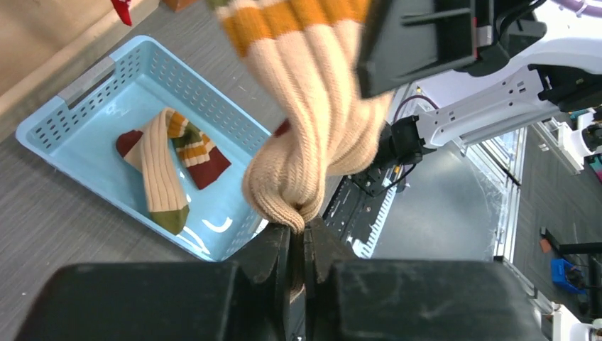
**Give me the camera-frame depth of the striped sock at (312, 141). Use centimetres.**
11.4 centimetres.

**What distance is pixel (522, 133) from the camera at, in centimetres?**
114.8 centimetres.

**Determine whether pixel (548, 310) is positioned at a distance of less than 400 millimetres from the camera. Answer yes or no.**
No.

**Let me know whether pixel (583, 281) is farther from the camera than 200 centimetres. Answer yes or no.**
Yes.

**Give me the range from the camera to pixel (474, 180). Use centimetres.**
89.2 centimetres.

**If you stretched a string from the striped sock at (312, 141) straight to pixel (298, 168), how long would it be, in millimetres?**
12 millimetres.

